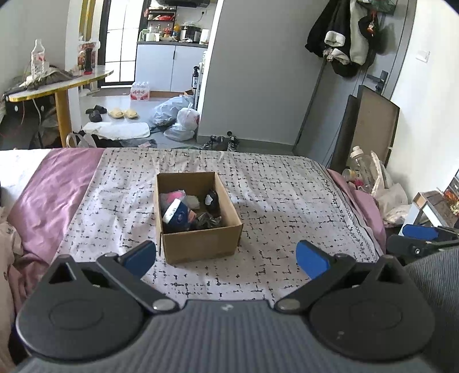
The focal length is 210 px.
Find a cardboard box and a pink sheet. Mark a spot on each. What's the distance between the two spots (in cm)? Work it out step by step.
Cardboard box: at (198, 245), depth ≈ 40.2 cm
Pink sheet: at (45, 222), depth ≈ 42.5 cm
Offset in the image plane ≈ 44.2 cm
Depth offset = 42.5 - 40.2 = 2.3 cm
Distance = sqrt(offset in the image plane^2 + depth offset^2) = sqrt(44.2^2 + 2.3^2) = 44.3 cm
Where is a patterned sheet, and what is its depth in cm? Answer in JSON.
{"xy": [286, 200], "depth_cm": 68.1}
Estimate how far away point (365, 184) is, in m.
0.846
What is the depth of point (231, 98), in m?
1.596
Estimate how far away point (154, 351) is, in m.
0.039
